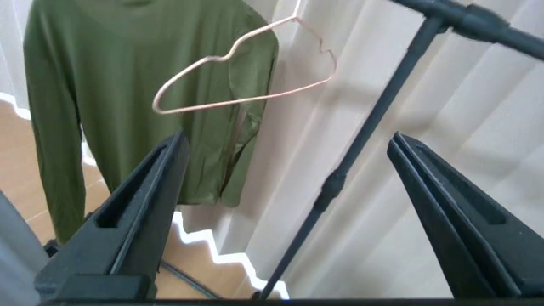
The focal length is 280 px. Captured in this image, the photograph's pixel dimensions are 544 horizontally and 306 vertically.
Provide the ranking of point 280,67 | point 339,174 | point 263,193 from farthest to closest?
point 263,193 > point 280,67 > point 339,174

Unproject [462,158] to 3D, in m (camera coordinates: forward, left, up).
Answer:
(0.628, -0.442, -0.011)

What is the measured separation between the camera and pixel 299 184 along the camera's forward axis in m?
0.832

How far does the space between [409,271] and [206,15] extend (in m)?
0.933

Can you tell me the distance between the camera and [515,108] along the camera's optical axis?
540mm

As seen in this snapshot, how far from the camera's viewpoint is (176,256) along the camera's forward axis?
105.6cm

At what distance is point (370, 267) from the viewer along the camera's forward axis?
92.7cm

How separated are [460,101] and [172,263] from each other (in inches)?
40.84

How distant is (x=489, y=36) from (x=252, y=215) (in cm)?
82.2

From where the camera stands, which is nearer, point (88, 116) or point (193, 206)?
point (88, 116)

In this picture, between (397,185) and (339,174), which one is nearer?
(339,174)

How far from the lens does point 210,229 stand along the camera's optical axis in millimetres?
1126

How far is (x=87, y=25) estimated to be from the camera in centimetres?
44.8

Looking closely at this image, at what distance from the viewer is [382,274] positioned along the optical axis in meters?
0.927

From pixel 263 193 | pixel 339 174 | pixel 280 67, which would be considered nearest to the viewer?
pixel 339 174

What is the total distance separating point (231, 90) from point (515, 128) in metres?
0.601

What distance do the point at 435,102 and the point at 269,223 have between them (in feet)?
2.103

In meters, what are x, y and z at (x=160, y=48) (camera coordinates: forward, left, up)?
(0.517, 0.209, 0.200)

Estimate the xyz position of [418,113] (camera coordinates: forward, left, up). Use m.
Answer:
(0.606, -0.327, 0.089)

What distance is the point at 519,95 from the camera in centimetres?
52.6

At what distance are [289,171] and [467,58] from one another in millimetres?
495

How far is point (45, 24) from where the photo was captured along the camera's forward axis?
421 millimetres
